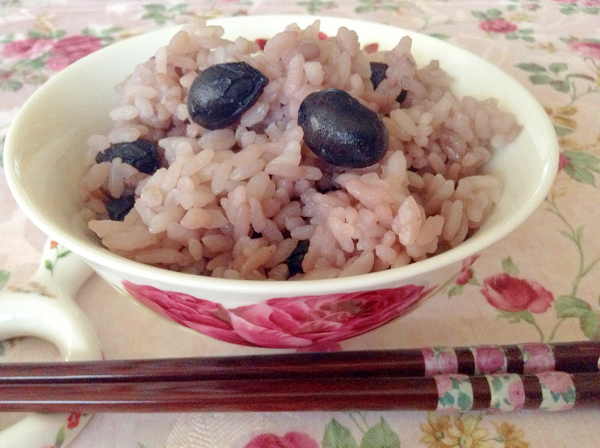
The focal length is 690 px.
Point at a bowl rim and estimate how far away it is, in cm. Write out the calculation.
Location: (272, 287)
Edge pixels: (12, 191), (545, 195)
Span in pixels = √((545 - 12)² + (195 - 191)²) = 533 px
Real span ≈ 9.8 cm
Depth = focal length · real span / span in pixels = 690 · 9.8 / 533 = 12.7 cm
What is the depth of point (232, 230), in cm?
15.0
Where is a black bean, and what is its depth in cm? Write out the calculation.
Location: (341, 130)
Edge pixels: (301, 102), (382, 156)
Span in pixels = √((382 - 301)² + (156 - 102)²) = 97 px
Real span ≈ 2.0 cm
Depth = focal length · real span / span in pixels = 690 · 2.0 / 97 = 14.2 cm
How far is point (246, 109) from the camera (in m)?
0.156
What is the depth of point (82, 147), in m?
0.176
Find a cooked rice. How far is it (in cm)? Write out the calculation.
Location: (288, 170)
Edge pixels: (84, 176), (519, 131)
Span in pixels = √((519 - 84)² + (176 - 131)²) = 437 px
Real span ≈ 9.7 cm
Depth = focal length · real span / span in pixels = 690 · 9.7 / 437 = 15.3 cm
